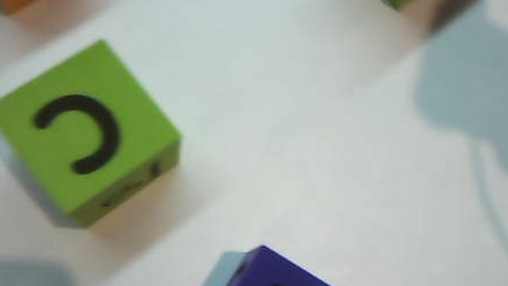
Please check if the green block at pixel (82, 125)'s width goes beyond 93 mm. No
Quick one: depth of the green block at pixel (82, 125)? 7.9 in
